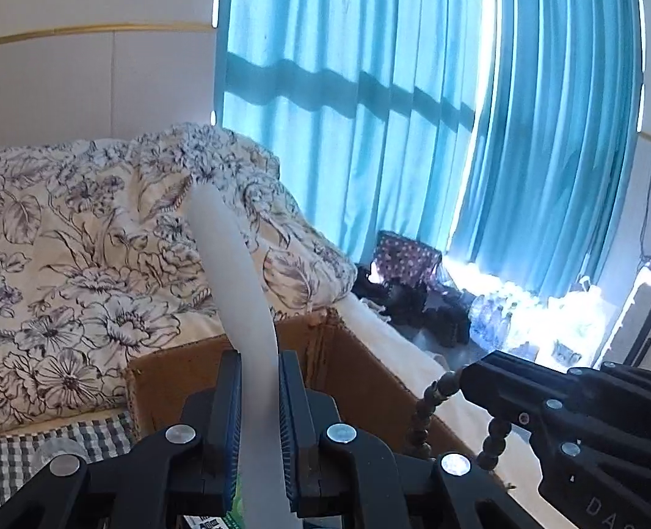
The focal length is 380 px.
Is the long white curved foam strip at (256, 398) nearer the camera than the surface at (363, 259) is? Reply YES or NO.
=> YES
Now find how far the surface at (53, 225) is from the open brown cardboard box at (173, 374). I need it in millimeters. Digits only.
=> 390
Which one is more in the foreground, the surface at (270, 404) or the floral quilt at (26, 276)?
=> surface at (270, 404)
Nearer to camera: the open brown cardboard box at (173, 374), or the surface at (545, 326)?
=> open brown cardboard box at (173, 374)
